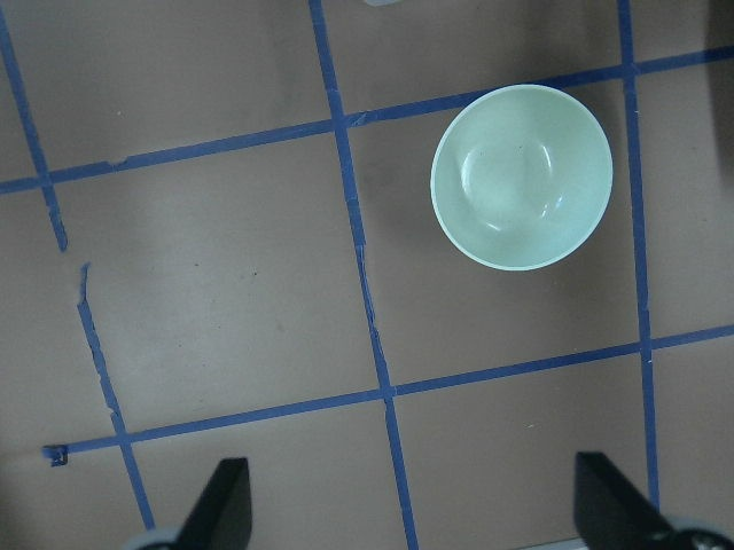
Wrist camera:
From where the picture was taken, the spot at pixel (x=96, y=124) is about 42.9 centimetres away.
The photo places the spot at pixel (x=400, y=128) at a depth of 43.7 centimetres.
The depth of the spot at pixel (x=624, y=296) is 47.4 centimetres.
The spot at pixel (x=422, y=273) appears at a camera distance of 46.5 centimetres.
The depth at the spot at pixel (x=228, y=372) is 48.1 centimetres.
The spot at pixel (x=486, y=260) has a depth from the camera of 40.9 centimetres.
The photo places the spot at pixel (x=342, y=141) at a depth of 43.8 centimetres.
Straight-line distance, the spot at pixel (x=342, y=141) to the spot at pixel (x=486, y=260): 15.2 centimetres.
